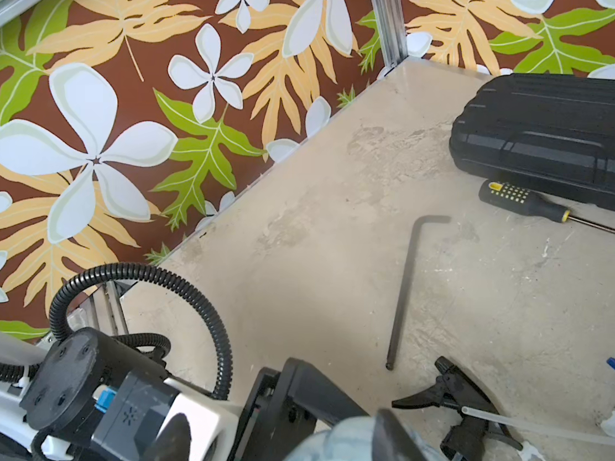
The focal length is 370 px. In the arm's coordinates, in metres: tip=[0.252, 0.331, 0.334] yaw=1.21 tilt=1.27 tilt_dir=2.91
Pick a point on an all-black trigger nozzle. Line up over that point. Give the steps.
All-black trigger nozzle: at (468, 425)
Spot straight below the gripper: below the image
Error right in the image: about 0.059 m
Error up in the image: about 0.085 m
Image right, in the arm's axes = (cos(yaw), sin(yaw)) = (cos(1.21), sin(1.21)) = (0.353, 0.936)
Image up, in the arm's axes = (-sin(yaw), cos(yaw)) = (-0.936, 0.353)
Move = error right * image right + error up * image up = 0.059 * (0.353, 0.936) + 0.085 * (-0.936, 0.353) = (-0.059, 0.085) m
New position = tip + move = (0.252, 0.331) + (-0.059, 0.085) = (0.193, 0.416) m
Distance to move = sqrt((-0.059)^2 + 0.085^2) = 0.103 m
Lined up to begin with (within 0.02 m)? 0.103 >= 0.02, so no
